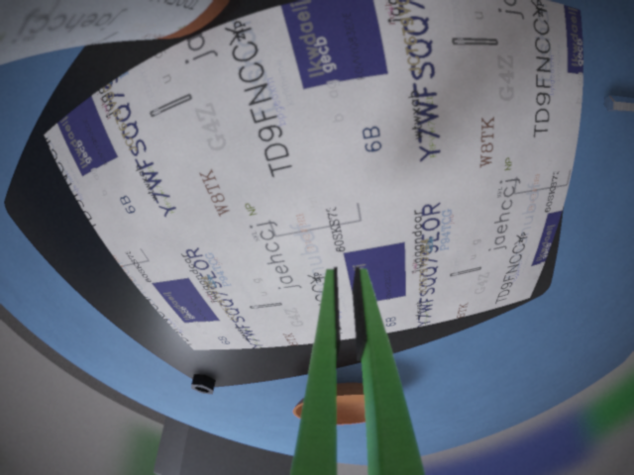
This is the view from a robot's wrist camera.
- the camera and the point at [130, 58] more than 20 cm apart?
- No.
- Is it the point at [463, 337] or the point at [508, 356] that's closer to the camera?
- The point at [463, 337].
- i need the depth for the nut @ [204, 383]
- 25.1 cm.
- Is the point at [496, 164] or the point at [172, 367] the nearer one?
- The point at [496, 164].
